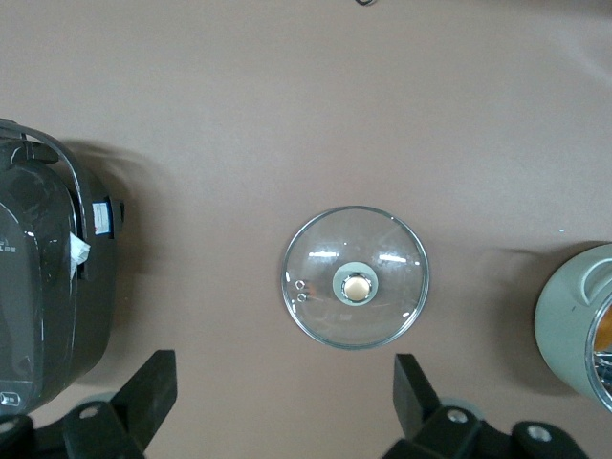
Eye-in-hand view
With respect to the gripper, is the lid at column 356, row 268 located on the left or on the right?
right
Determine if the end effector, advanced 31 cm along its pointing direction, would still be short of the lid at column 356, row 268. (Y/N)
Y
